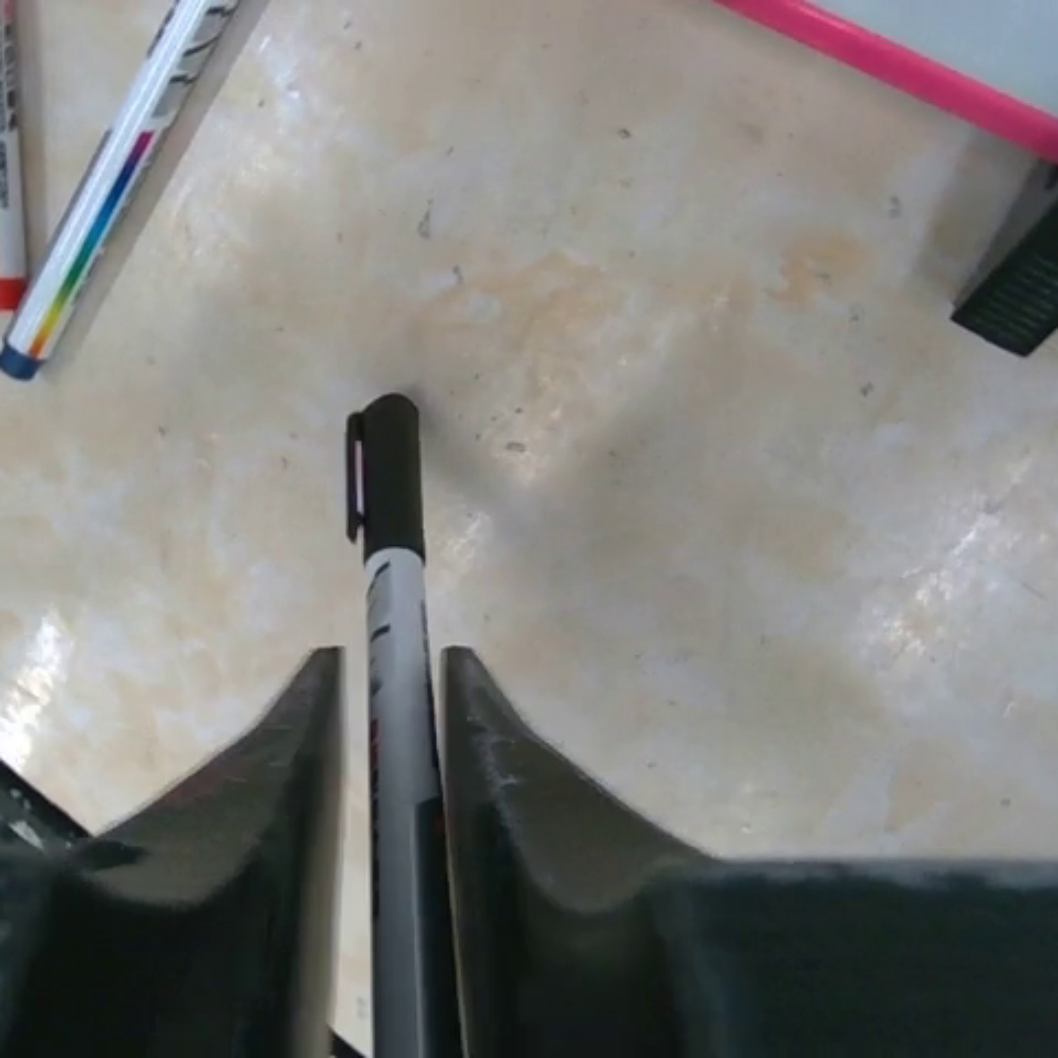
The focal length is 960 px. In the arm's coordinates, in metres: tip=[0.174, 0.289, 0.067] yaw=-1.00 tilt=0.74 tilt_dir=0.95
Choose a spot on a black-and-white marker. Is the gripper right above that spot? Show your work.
Black-and-white marker: at (389, 508)
Going straight down, the gripper lands at: (485, 587)
Gap right in the image ~ -0.010 m
Gap up in the image ~ 0.021 m
Image right, in the arm's axes = (cos(yaw), sin(yaw)) = (cos(-1.00), sin(-1.00)) = (0.540, -0.841)
Image up, in the arm's axes = (-sin(yaw), cos(yaw)) = (0.841, 0.540)
Move = gap right * image right + gap up * image up = -0.010 * (0.540, -0.841) + 0.021 * (0.841, 0.540) = (0.012, 0.020) m
Target = tip + move = (0.174, 0.289) + (0.012, 0.020) = (0.186, 0.309) m
Length of the move = sqrt(0.012**2 + 0.020**2) = 0.023 m
Lined up (within 0.02 m)? 0.023 >= 0.02, so no
